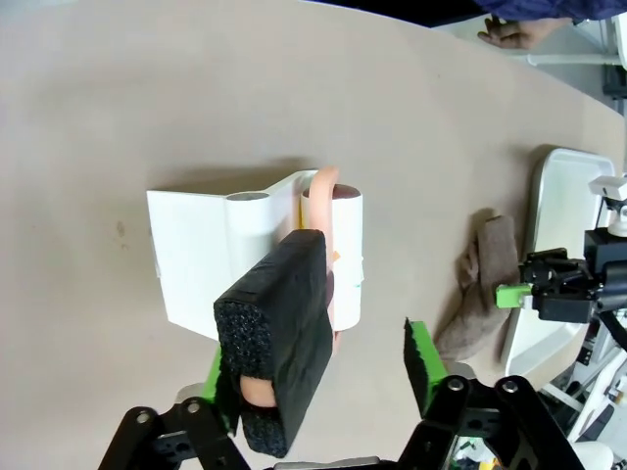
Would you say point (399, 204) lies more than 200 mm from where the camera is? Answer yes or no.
yes
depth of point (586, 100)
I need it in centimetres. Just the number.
43.4
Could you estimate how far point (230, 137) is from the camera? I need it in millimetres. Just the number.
241
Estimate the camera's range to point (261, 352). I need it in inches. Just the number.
4.5
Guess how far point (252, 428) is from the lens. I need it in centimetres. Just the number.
12.5
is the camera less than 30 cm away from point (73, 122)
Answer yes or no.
yes
